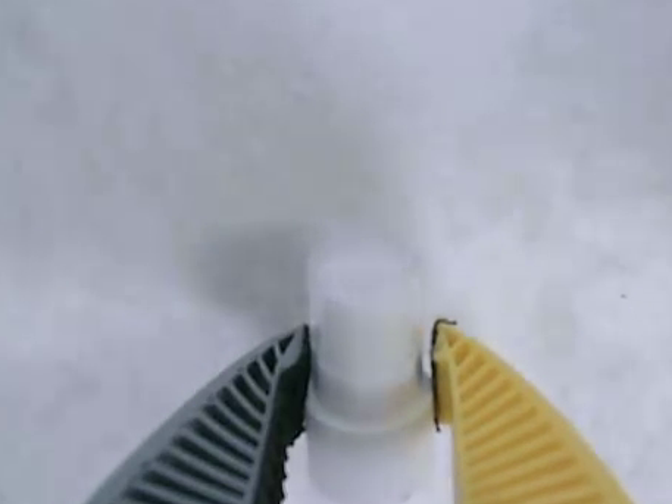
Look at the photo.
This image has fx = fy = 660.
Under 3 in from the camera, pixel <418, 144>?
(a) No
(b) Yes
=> (a) No
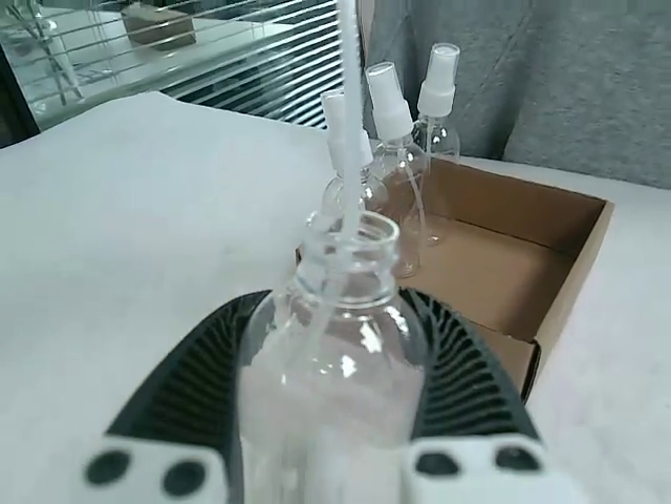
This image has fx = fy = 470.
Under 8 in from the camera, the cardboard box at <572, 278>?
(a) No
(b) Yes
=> (a) No
